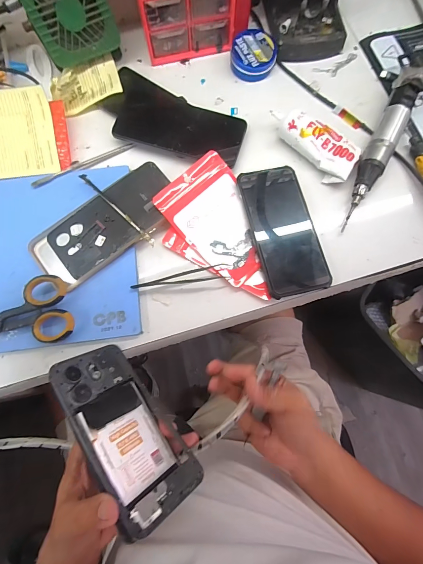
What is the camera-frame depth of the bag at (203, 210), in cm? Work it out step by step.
Edges: (177, 177), (254, 273)
Physical size parallel to the image plane ≈ 15.1 cm
Apparent size = √((254 − 177)² + (273 − 177)²) = 123 px
Focal length ≈ 300 px
Distance = focal length × physical size ÷ apparent size = 300 × 15.1 ÷ 123 = 36.8 cm
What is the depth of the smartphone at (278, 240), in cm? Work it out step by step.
Edges: (263, 170), (302, 293)
Physical size parallel to the image plane ≈ 15.7 cm
Apparent size = √((302 − 263)² + (293 − 170)²) = 129 px
Distance = focal length × physical size ÷ apparent size = 300 × 15.7 ÷ 129 = 36.5 cm
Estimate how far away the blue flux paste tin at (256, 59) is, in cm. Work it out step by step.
Edges: (253, 28), (253, 82)
Physical size parallel to the image plane ≈ 7.7 cm
Apparent size = 82 − 28 = 54 px
Distance = focal length × physical size ÷ apparent size = 300 × 7.7 ÷ 54 = 42.8 cm
